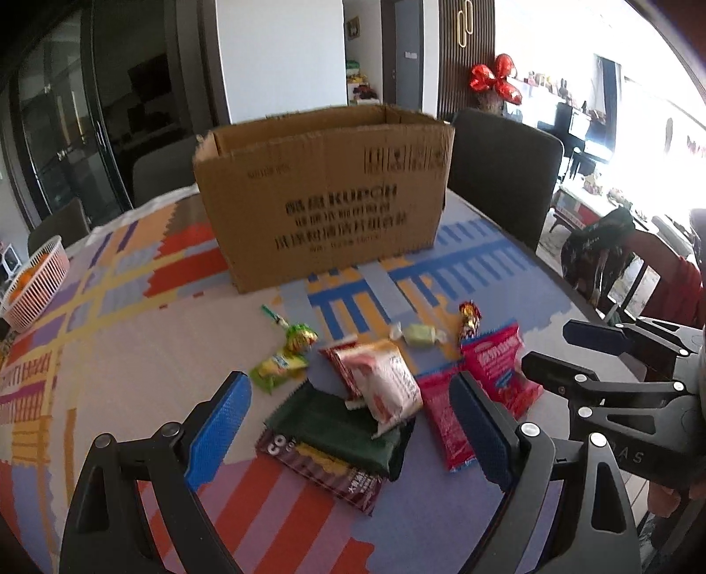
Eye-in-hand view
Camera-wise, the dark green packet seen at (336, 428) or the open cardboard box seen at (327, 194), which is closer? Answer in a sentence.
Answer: Checking the dark green packet seen at (336, 428) against the open cardboard box seen at (327, 194), the one with less depth is the dark green packet.
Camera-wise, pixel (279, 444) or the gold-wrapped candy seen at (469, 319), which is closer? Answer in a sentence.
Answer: Checking pixel (279, 444) against the gold-wrapped candy seen at (469, 319), the one with less depth is pixel (279, 444).
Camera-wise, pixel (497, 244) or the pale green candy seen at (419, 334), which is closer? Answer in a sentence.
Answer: Checking pixel (497, 244) against the pale green candy seen at (419, 334), the one with less depth is the pale green candy seen at (419, 334).
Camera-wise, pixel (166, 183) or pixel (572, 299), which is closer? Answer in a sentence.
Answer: Checking pixel (166, 183) against pixel (572, 299), the one with less depth is pixel (572, 299).
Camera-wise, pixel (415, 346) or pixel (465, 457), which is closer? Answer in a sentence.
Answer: Checking pixel (415, 346) against pixel (465, 457), the one with less depth is pixel (465, 457).
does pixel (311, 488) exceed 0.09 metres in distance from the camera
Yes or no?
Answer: yes
